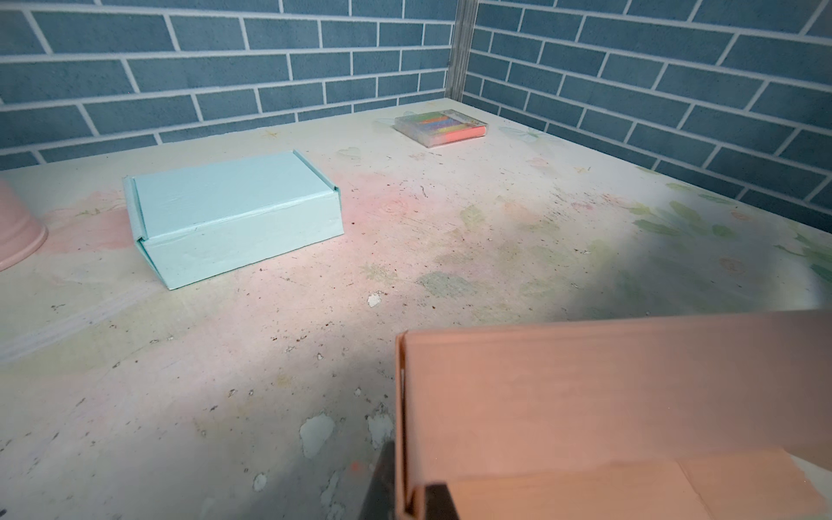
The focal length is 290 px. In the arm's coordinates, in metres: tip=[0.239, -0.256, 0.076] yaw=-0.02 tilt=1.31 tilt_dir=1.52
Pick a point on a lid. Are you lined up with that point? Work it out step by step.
Lid: at (186, 197)
Spot straight below the gripper: (402, 453)
Offset right in the picture ≈ -0.175 m
Offset up in the picture ≈ 0.191 m
Picture right, in the arm's axes = (cos(yaw), sin(yaw)) = (cos(-0.02), sin(-0.02)) = (1.000, -0.020)
Picture up, in the arm's axes = (-sin(yaw), cos(yaw)) = (0.020, 1.000)
Move = offset right × picture right + offset up × picture up = -0.175 × (1.000, -0.020) + 0.191 × (0.020, 1.000) = (-0.171, 0.195) m
New position = tip + move = (0.239, -0.256) + (-0.171, 0.195) = (0.068, -0.061) m
Length of the move = √((-0.171)² + 0.195²) = 0.259 m
Lined up (within 0.02 m)? 0.259 ≥ 0.02, so no
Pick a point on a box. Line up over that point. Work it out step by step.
Box: at (221, 215)
Spot straight below the gripper: (402, 453)
Offset right in the picture ≈ -0.137 m
Offset up in the picture ≈ 0.168 m
Picture right, in the arm's axes = (cos(yaw), sin(yaw)) = (cos(-0.02), sin(-0.02)) = (1.000, -0.020)
Picture up, in the arm's axes = (-sin(yaw), cos(yaw)) = (0.020, 1.000)
Move = offset right × picture right + offset up × picture up = -0.137 × (1.000, -0.020) + 0.168 × (0.020, 1.000) = (-0.134, 0.171) m
New position = tip + move = (0.239, -0.256) + (-0.134, 0.171) = (0.105, -0.085) m
Length of the move = √((-0.134)² + 0.171²) = 0.217 m
Lined up to begin with (within 0.02 m)? 0.217 ≥ 0.02, so no
